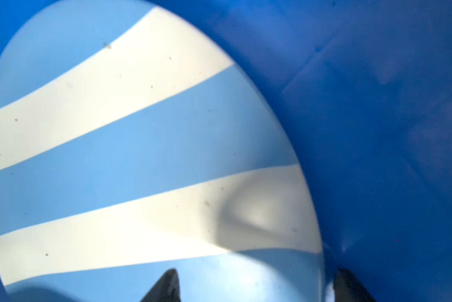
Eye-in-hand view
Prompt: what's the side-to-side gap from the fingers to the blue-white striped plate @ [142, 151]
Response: My estimate is 4.7 centimetres left.

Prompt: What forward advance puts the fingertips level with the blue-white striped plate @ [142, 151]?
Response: Something like 3.4 centimetres.

